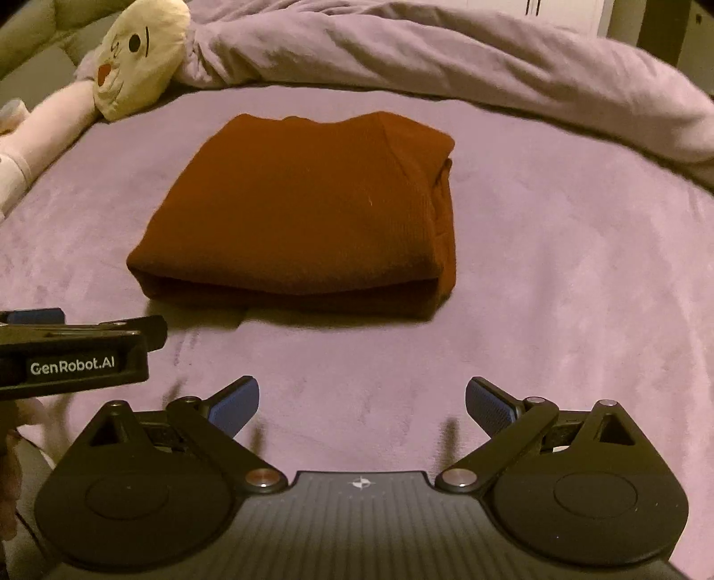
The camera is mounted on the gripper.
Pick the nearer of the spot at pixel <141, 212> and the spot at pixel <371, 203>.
The spot at pixel <371, 203>
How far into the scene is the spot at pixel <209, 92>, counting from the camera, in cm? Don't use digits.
Forty-nine centimetres
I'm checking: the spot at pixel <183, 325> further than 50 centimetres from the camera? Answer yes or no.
No
